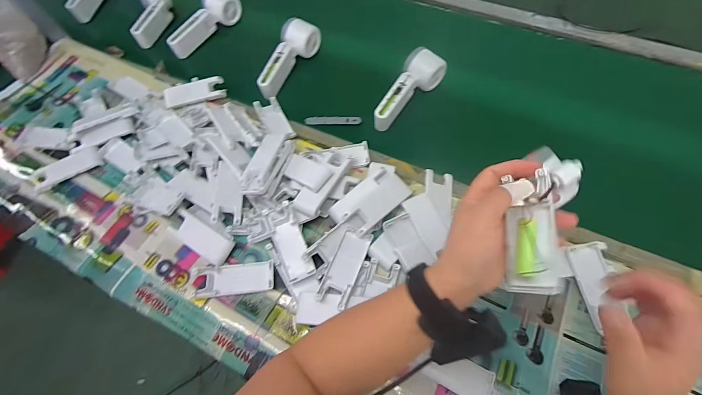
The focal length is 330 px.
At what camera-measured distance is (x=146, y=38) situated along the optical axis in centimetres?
67.6

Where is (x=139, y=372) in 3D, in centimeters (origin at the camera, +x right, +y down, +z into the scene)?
(-80.3, 66.4, 127.1)

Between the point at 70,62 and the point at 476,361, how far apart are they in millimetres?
889

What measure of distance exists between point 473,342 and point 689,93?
617 mm

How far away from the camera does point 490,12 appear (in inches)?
26.87

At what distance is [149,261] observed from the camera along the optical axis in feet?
1.501

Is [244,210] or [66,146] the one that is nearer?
[244,210]

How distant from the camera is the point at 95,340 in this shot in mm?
1303

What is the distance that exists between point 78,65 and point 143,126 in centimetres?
24.4

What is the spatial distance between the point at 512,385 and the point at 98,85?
2.681 feet

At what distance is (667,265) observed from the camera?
1.394 ft

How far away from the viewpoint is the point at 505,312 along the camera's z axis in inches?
16.40

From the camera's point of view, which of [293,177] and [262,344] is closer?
[262,344]

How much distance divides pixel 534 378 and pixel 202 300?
0.411 meters

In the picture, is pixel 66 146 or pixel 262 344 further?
pixel 66 146

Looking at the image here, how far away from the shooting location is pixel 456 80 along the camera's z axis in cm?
71.3

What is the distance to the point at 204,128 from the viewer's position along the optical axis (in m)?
0.550

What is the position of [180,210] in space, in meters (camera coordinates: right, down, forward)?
(-0.243, 0.019, 0.475)

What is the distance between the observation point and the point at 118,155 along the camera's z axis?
54.2cm

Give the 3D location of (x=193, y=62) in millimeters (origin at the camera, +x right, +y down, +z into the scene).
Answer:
(-331, -284, 705)

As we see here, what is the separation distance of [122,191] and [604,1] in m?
0.975

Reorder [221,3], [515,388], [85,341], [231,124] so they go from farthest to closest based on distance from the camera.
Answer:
1. [85,341]
2. [221,3]
3. [231,124]
4. [515,388]

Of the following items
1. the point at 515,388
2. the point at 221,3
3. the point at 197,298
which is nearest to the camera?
the point at 515,388
